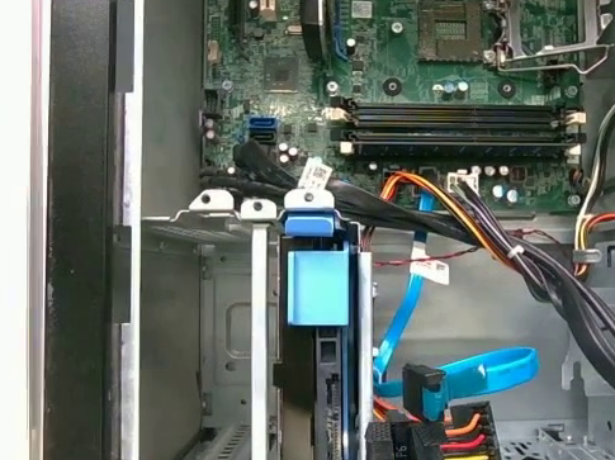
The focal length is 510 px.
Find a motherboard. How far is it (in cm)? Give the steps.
Pixel: (360, 56)
Edge pixels: (205, 76), (580, 79)
Apparent span = √((580 - 205)² + (79 - 76)²) = 375 px
Real span ≈ 24.2 cm
Distance from the camera = focal length × real span / apparent span = 510 × 24.2 / 375 = 32.9 cm
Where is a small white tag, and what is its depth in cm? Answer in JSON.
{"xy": [315, 176], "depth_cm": 24.7}
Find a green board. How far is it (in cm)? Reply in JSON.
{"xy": [374, 0], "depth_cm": 32.6}
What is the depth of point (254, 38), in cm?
31.8
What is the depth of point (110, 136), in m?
0.161
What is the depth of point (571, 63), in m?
0.317
